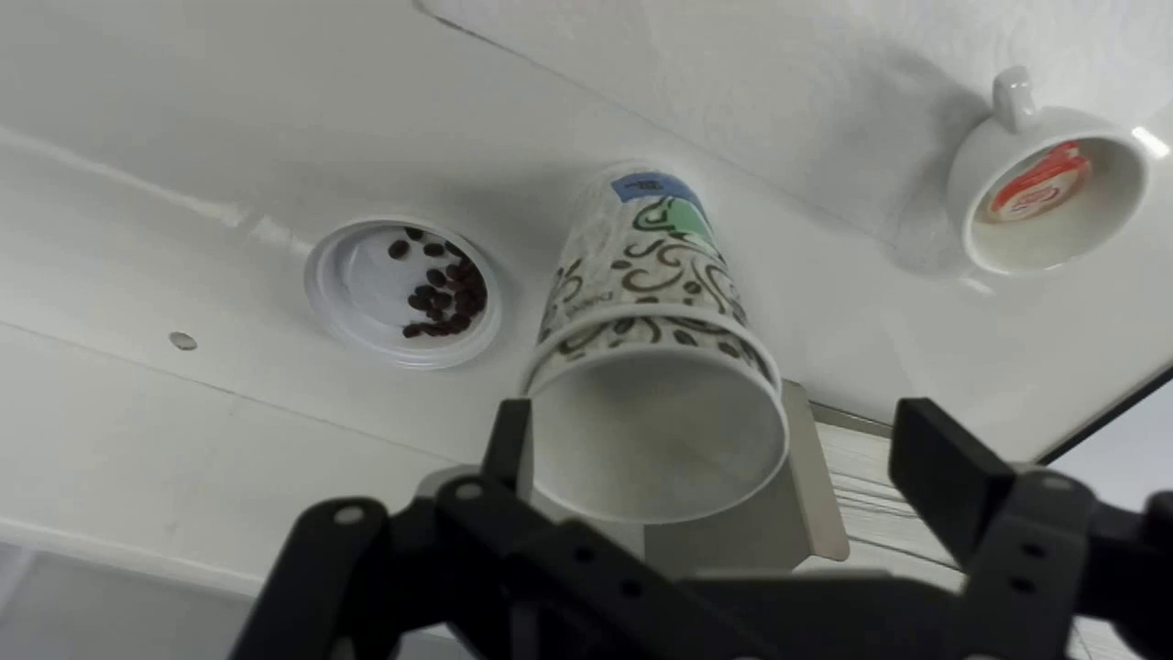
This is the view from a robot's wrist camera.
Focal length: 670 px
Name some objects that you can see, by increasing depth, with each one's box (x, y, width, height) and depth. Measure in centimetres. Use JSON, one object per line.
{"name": "patterned paper cup", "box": [522, 164, 266, 359], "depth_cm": 21.0}
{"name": "red creamer pod", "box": [981, 140, 111, 84], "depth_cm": 25.1}
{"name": "white ceramic mug", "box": [947, 66, 202, 209], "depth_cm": 25.2}
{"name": "white plastic lid", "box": [304, 215, 197, 154], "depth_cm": 33.9}

